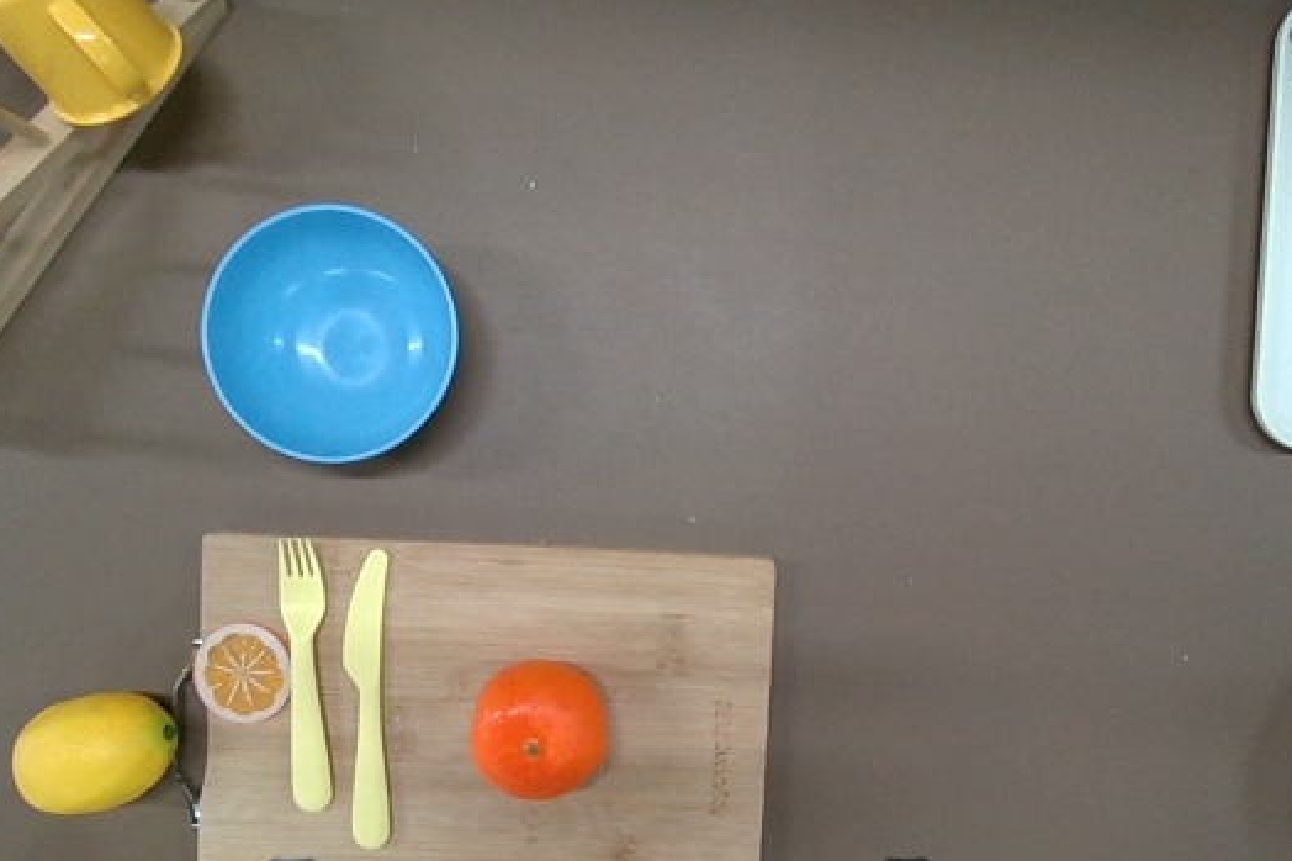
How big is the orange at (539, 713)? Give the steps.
True span ≈ 7.3 cm
Edges: (539, 659), (539, 798)
Span in pixels = 798 - 659 = 139 px
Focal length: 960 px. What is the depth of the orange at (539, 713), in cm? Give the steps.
Depth = focal length * true span / span in pixels = 960 * 7.3 / 139 = 50.4 cm
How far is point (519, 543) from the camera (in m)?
0.56
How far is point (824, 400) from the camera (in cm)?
56.0
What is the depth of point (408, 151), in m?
0.55
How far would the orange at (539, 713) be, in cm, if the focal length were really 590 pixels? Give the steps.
Depth = focal length * true span / span in pixels = 590 * 7.3 / 139 = 31.0 cm
